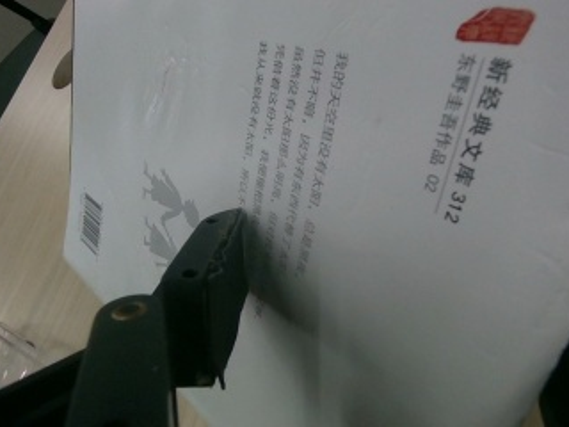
depth from camera for the surface at (319, 331)
A rough figure will do.

4 in

depth from camera for the surface at (367, 283)
A rough figure will do.

3 in

depth from camera for the surface at (203, 104)
A rough figure will do.

4 in

